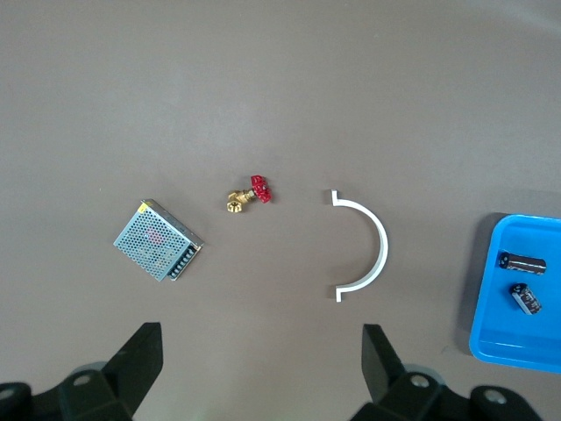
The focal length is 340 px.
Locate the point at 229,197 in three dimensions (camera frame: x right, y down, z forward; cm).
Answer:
(-9.8, -3.0, 61.7)

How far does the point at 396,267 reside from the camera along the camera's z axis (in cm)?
60.9

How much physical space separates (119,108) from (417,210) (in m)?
0.562

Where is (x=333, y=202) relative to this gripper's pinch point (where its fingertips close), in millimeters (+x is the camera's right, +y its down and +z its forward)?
(96, -83, 417)

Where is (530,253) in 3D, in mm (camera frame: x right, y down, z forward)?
(429, 67, 584)

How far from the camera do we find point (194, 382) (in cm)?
67.5

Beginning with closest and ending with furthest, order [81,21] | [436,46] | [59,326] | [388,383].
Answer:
[388,383] < [436,46] < [81,21] < [59,326]

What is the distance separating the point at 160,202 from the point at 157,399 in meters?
0.405

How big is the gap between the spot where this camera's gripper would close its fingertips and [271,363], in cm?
54.1

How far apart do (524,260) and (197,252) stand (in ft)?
1.865

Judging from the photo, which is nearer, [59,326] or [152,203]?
[152,203]

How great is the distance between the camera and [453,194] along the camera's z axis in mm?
583

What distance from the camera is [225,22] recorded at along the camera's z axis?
57.4cm

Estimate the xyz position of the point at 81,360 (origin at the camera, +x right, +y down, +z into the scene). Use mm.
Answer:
(-411, 299, 688)

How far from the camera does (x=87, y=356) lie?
2.248 ft

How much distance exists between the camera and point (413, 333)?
0.624m

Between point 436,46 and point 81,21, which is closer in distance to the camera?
point 436,46

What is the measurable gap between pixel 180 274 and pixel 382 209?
387mm

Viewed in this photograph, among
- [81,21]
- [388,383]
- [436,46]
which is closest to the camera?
[388,383]

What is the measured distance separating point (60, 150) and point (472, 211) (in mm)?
755

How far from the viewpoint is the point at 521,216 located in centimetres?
54.8

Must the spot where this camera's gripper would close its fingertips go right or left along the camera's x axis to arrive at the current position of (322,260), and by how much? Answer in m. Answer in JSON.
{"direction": "right", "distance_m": 0.081}

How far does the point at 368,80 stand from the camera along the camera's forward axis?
56.9 centimetres

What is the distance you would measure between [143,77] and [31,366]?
628 millimetres

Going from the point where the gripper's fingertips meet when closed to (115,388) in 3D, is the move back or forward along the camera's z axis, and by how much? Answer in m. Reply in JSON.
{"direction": "back", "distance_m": 0.051}

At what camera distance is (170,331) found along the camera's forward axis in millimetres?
663
